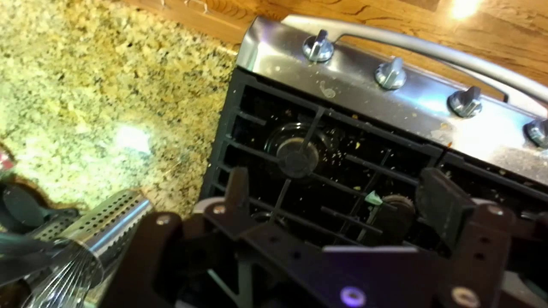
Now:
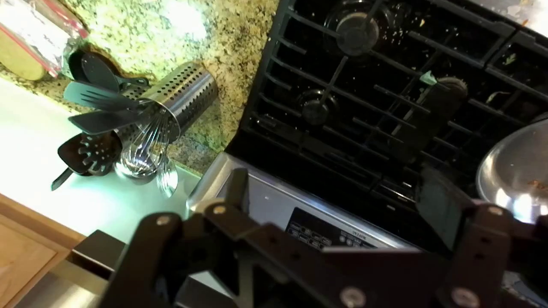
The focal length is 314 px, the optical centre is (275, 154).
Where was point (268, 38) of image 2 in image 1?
[208, 164]
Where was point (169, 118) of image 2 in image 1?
[92, 259]
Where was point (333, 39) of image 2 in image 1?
[274, 163]
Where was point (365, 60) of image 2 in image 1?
[309, 181]
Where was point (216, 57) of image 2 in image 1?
[155, 184]
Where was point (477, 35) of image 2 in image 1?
[410, 156]
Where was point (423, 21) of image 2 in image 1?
[358, 144]
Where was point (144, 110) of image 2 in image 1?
[64, 249]
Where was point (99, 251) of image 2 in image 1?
out of view
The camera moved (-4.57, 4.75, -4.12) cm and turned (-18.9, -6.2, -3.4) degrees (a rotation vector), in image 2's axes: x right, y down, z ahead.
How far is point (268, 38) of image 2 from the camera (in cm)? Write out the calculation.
Match in image 1: (208, 164)
Lens distortion: small
With the camera's turn undone = (208, 164) rotated by (18.9, 6.2, 3.4) degrees = (244, 55)
Parallax in x = 244 - 268 = -24 px
Pixels from centre = 244 - 275 = -31 px
Depth = (focal length * move right - pixels from centre * move ahead) / parallax = (314 * (-4.57) - (-31) * (-4.12)) / (-24) = (-1434.98 - 127.72) / (-24) = -1562.7 / (-24) = 65.1 cm
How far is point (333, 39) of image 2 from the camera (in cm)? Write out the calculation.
Match in image 1: (274, 163)
Lens distortion: small
With the camera's turn undone = (274, 163) rotated by (18.9, 6.2, 3.4) degrees = (312, 57)
Parallax in x = 312 - 333 = -21 px
Pixels from centre = 312 - 275 = 37 px
Depth = (focal length * move right - pixels from centre * move ahead) / parallax = (314 * (-4.57) - 37 * (-4.12)) / (-21) = (-1434.98 - (-152.44)) / (-21) = -1282.54 / (-21) = 61.1 cm
